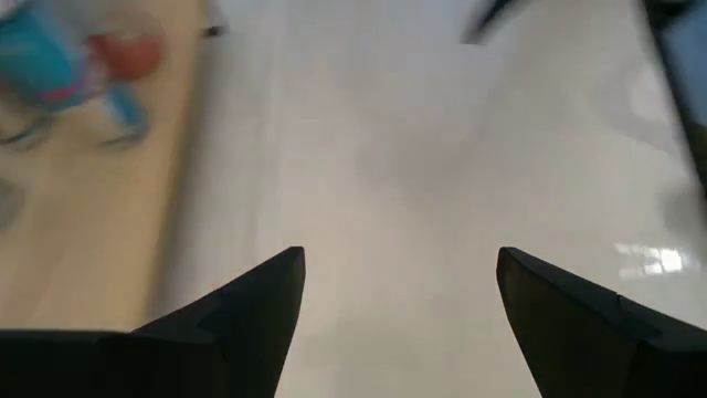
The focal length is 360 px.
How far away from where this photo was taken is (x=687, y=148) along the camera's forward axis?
375 mm

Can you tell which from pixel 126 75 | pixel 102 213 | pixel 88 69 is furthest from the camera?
pixel 126 75

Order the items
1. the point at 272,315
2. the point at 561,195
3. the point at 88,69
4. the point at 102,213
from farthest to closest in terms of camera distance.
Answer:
the point at 561,195 → the point at 102,213 → the point at 88,69 → the point at 272,315

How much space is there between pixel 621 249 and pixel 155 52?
47.7 centimetres

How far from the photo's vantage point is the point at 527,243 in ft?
1.107

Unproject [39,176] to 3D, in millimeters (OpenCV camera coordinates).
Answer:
(-265, -22, 295)

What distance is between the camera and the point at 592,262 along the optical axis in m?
0.333

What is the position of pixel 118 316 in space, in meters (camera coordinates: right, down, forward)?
(-0.175, 0.083, 0.260)

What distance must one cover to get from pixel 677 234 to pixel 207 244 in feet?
1.477

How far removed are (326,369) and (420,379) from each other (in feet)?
0.259

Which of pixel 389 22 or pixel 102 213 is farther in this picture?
pixel 389 22

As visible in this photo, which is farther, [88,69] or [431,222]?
[431,222]

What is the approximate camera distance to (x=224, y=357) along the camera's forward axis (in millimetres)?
62

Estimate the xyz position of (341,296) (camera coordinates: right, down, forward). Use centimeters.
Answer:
(-1.3, 8.3, 31.7)

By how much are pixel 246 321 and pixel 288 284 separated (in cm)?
2.3

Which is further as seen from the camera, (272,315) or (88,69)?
(88,69)

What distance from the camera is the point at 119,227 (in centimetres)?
28.3

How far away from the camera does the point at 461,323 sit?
31.3cm

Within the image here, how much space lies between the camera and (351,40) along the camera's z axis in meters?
0.409

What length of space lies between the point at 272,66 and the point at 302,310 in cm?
26.2

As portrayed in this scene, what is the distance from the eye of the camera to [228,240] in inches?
13.00

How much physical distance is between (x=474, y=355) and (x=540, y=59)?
0.333 m

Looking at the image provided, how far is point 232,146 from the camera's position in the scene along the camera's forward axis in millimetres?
362
